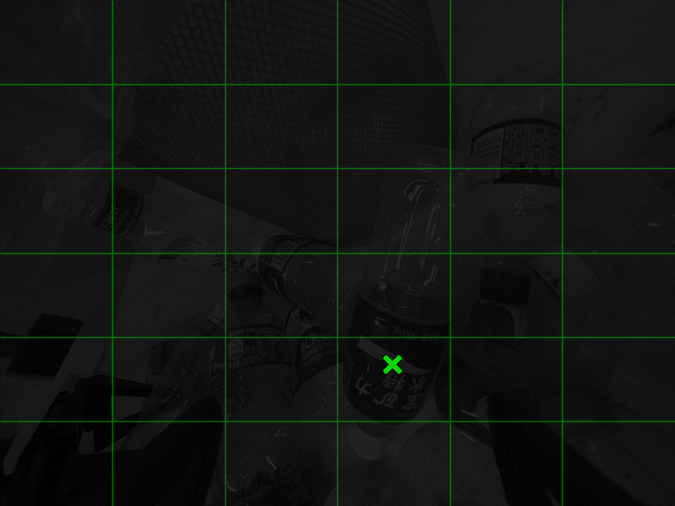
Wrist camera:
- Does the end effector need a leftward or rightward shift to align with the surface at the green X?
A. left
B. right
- B.
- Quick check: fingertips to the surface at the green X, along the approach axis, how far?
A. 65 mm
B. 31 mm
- A.
